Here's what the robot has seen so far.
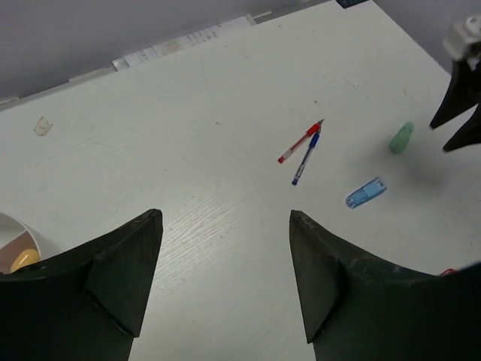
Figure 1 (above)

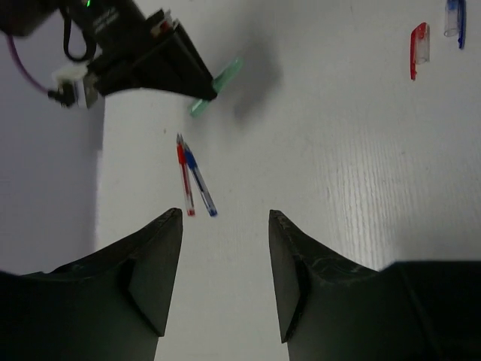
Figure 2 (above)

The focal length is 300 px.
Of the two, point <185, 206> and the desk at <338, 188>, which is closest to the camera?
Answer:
the desk at <338, 188>
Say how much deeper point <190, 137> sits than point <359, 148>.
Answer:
about 16.6 centimetres
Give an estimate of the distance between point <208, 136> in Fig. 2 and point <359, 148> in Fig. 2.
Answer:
about 21.9 centimetres
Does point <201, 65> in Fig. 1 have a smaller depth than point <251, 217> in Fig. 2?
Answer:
no
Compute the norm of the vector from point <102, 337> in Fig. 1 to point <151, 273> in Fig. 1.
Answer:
about 4.7 centimetres
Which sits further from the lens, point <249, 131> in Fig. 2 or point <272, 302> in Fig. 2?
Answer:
point <249, 131> in Fig. 2
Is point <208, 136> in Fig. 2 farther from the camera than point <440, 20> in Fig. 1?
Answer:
no
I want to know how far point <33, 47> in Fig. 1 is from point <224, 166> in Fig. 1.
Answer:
about 32.4 centimetres
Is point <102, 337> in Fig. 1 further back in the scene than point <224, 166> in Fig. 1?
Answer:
no
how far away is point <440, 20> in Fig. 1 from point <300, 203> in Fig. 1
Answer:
about 63.7 centimetres
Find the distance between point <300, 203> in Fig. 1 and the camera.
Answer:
about 47.8 centimetres
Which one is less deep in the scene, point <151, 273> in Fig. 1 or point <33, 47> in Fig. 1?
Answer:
point <151, 273> in Fig. 1
